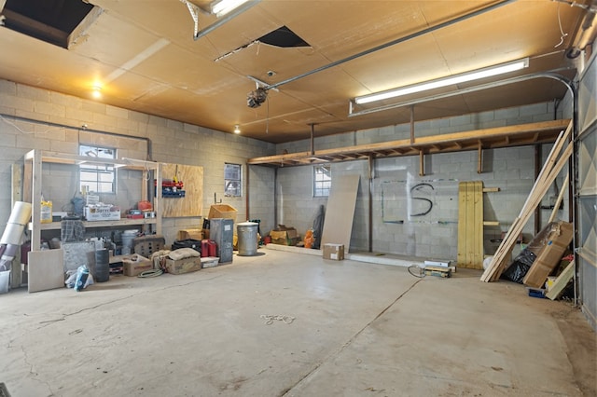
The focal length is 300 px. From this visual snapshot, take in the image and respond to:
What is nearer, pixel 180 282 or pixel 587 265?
pixel 587 265

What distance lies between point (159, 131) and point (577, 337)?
712 centimetres

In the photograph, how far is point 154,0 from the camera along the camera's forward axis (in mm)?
2639

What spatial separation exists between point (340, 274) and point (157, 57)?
417 centimetres

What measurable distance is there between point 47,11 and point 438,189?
6.97 metres

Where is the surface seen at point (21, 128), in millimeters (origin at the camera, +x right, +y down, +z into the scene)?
(-4281, -1090, 4598)

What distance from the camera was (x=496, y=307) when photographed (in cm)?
352

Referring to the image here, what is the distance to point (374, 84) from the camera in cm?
457

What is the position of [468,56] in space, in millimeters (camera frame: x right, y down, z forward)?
(2095, -1751, 3656)

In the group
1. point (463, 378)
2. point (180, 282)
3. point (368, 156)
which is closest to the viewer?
point (463, 378)

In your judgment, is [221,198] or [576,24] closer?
[576,24]

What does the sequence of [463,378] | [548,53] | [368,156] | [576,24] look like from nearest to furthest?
[463,378], [576,24], [548,53], [368,156]

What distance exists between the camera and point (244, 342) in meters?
2.63

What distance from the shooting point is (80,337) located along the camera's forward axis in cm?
271

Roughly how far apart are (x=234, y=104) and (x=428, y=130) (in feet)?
13.6

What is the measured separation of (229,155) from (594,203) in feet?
22.5

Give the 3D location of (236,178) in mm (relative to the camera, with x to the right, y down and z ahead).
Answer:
(-1677, -542, 8031)

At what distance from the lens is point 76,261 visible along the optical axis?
15.4ft

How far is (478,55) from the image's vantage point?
143 inches

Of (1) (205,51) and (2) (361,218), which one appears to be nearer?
(1) (205,51)

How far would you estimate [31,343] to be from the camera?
2598 mm

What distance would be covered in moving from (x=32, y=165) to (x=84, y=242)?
1417 millimetres

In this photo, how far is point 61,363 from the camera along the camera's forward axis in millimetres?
2277
